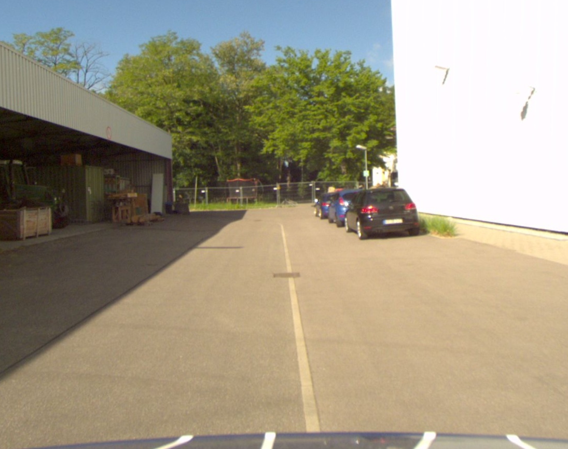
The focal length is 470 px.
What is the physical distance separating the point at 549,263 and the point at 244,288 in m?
5.74

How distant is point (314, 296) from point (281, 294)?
56 cm

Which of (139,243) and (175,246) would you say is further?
(139,243)

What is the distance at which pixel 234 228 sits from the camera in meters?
20.6

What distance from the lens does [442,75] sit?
19252mm

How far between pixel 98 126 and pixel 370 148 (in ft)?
88.7

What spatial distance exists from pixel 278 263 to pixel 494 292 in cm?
513

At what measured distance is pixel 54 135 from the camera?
25.4 metres

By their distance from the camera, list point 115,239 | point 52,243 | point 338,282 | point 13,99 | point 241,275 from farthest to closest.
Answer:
point 115,239 > point 52,243 > point 13,99 > point 241,275 > point 338,282

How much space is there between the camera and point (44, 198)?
18.8m

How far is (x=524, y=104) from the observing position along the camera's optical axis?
13111mm

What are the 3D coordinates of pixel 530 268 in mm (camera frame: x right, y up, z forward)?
(4481, -783, 8802)

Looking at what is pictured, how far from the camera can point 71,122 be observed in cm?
1652

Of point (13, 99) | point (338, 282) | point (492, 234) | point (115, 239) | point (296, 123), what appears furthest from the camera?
point (296, 123)

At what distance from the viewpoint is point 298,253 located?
13.0 m

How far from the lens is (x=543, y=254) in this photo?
10.2 metres

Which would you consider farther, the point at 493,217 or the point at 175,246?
the point at 493,217

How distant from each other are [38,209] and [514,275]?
50.0 ft

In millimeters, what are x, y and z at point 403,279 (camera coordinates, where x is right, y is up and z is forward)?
(2156, -971, 8753)

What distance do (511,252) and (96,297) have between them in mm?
8642

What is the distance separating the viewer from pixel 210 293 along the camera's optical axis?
26.0 feet

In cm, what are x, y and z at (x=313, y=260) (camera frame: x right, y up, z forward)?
(68, -85, 1145)
